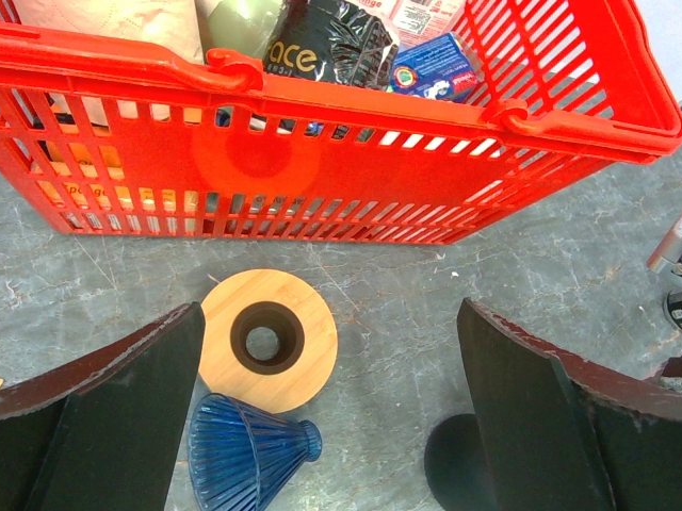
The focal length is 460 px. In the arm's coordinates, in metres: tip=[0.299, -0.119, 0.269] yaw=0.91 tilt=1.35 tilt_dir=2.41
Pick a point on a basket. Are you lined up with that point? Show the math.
Basket: at (427, 167)
Going straight down, the gripper lands at: (244, 403)
Offset right in the image ~ 0.096 m
Offset up in the image ~ 0.143 m
Image right, in the arm's axes = (cos(yaw), sin(yaw)) = (cos(0.91), sin(0.91)) = (0.614, 0.790)
Image up, in the arm's axes = (-sin(yaw), cos(yaw)) = (-0.790, 0.614)
Move = offset right * image right + offset up * image up = 0.096 * (0.614, 0.790) + 0.143 * (-0.790, 0.614) = (-0.054, 0.164) m
Target = tip + move = (0.299, -0.119) + (-0.054, 0.164) = (0.245, 0.045) m
Length of the move = sqrt((-0.054)**2 + 0.164**2) = 0.173 m
Lined up (within 0.02 m)? 0.173 >= 0.02, so no
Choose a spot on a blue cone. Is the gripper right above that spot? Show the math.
Blue cone: at (248, 446)
Going straight down, the gripper lands at: (244, 403)
Offset right in the image ~ 0.005 m
Offset up in the image ~ -0.028 m
Image right, in the arm's axes = (cos(yaw), sin(yaw)) = (cos(0.91), sin(0.91)) = (0.614, 0.790)
Image up, in the arm's axes = (-sin(yaw), cos(yaw)) = (-0.790, 0.614)
Move = offset right * image right + offset up * image up = 0.005 * (0.614, 0.790) + (-0.028) * (-0.790, 0.614) = (0.025, -0.013) m
Target = tip + move = (0.299, -0.119) + (0.025, -0.013) = (0.324, -0.132) m
Length of the move = sqrt(0.025**2 + (-0.013)**2) = 0.028 m
Lined up (within 0.02 m)? 0.028 >= 0.02, so no
